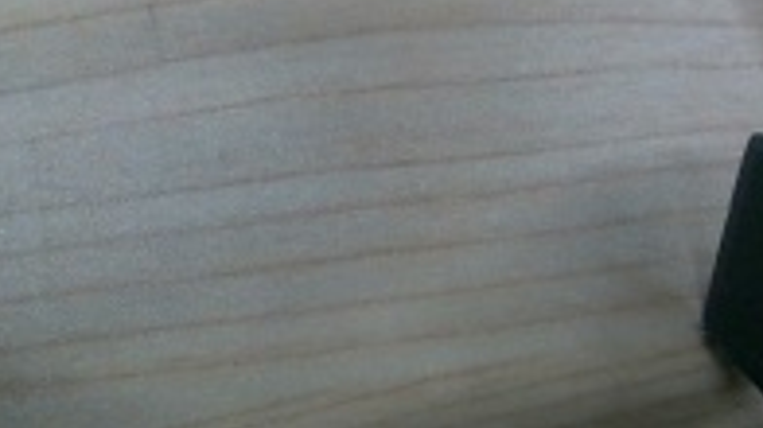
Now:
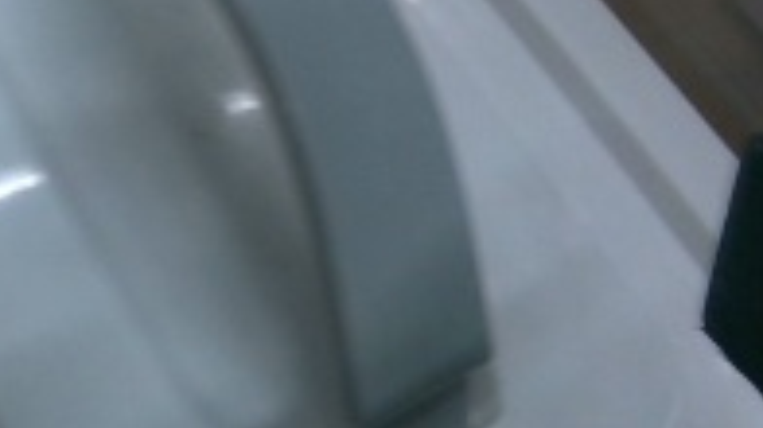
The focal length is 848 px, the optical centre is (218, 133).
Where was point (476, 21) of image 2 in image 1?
out of view
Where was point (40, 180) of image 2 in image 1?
out of view
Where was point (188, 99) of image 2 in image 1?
out of view
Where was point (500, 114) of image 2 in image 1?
out of view
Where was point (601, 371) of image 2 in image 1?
out of view
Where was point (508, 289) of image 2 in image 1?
out of view
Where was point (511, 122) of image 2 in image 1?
out of view
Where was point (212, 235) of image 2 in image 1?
out of view
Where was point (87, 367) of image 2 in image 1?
out of view
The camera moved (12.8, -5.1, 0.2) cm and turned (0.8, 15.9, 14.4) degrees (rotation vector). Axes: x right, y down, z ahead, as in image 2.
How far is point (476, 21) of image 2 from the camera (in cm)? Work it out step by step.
In image 1: out of view, so can't triangulate
Depth by eye ≈ 17.3 cm
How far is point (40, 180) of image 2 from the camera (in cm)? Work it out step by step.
In image 1: out of view, so can't triangulate
Depth by eye ≈ 14.4 cm
